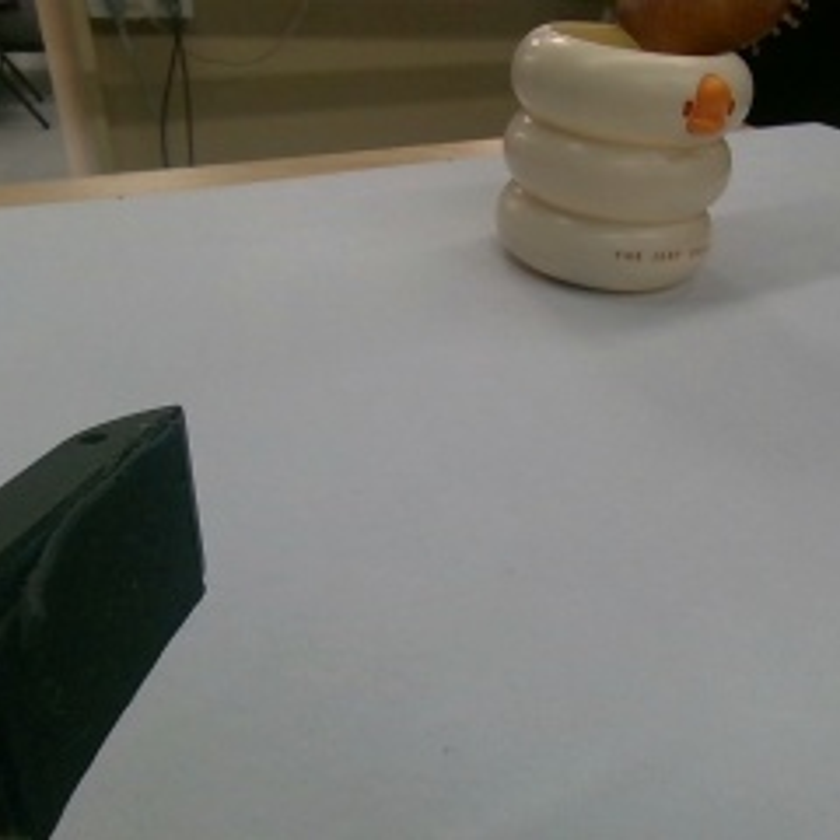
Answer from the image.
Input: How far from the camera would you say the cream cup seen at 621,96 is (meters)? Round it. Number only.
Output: 0.30
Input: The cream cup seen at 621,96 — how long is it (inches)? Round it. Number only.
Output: 4
